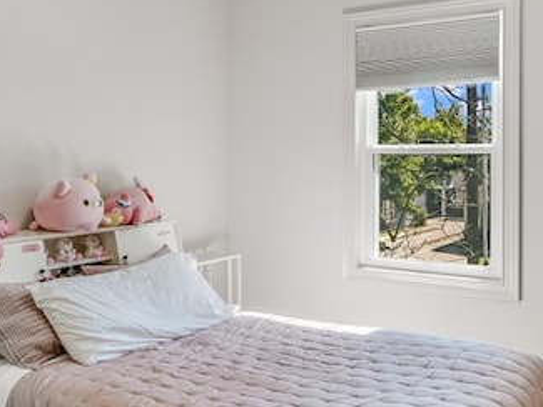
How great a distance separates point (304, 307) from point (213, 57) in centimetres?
171

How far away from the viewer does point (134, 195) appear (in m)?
3.32

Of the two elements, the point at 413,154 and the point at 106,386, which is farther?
the point at 413,154

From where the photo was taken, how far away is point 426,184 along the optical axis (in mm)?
3715

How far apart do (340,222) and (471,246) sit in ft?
2.52

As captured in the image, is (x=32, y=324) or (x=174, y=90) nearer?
(x=32, y=324)

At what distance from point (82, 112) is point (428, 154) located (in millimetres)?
1939

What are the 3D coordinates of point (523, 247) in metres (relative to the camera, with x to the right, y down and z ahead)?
(1.30, 0.22, 3.35)

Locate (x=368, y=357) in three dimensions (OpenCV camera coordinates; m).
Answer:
(0.37, 0.58, 2.49)

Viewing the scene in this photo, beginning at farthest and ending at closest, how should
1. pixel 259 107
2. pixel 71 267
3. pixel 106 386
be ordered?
pixel 259 107
pixel 71 267
pixel 106 386

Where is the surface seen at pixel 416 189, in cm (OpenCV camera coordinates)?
(85, -9, 375)

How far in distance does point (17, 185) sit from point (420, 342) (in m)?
1.92

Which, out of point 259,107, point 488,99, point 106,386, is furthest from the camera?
point 259,107

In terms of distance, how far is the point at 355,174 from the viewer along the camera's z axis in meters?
3.83

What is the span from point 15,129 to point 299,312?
2.05m

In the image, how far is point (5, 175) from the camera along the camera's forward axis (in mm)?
2915

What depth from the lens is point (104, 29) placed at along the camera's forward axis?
3.34 metres

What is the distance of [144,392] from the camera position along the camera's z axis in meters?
2.10

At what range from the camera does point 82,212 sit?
295cm

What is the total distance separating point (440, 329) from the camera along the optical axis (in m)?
3.61

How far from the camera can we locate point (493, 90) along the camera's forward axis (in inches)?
135

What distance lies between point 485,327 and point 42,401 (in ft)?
7.58

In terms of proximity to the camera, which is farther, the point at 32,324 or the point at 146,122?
the point at 146,122
